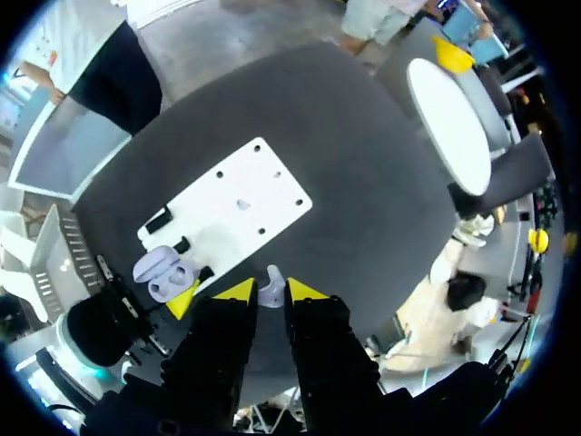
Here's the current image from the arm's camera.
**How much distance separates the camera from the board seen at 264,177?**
0.327 m

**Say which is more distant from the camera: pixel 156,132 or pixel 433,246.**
pixel 433,246

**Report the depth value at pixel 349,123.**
0.358 m

